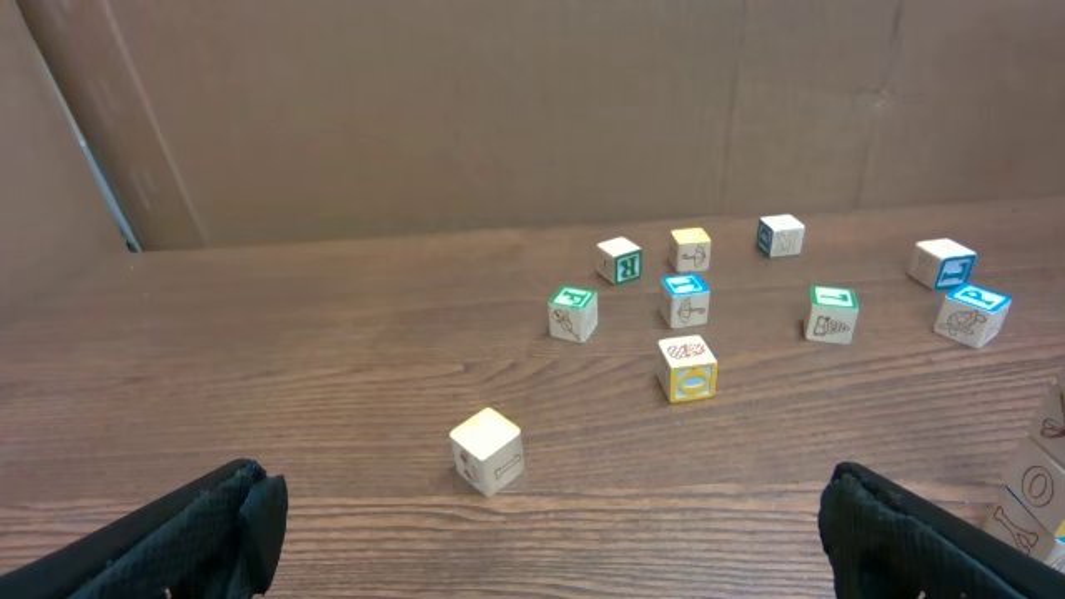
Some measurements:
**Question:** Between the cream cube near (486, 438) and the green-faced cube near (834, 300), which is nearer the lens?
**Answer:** The cream cube.

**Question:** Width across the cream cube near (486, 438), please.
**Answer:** 41mm.

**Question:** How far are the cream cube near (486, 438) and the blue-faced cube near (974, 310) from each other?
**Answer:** 343mm.

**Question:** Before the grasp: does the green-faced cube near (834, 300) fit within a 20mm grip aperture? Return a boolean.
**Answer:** False

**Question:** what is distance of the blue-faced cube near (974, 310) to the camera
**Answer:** 367mm.

